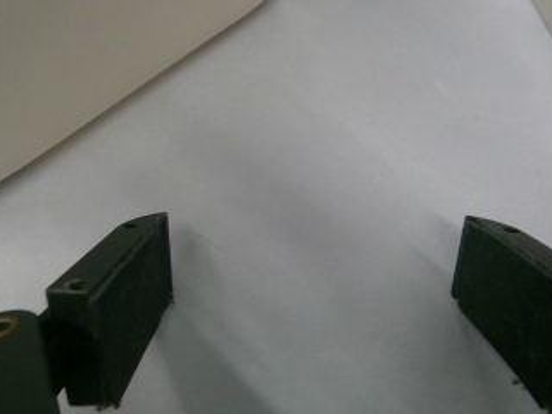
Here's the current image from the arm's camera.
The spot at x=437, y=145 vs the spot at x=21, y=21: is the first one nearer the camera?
no
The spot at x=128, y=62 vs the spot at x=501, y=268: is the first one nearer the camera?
no
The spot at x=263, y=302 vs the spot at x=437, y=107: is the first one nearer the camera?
yes
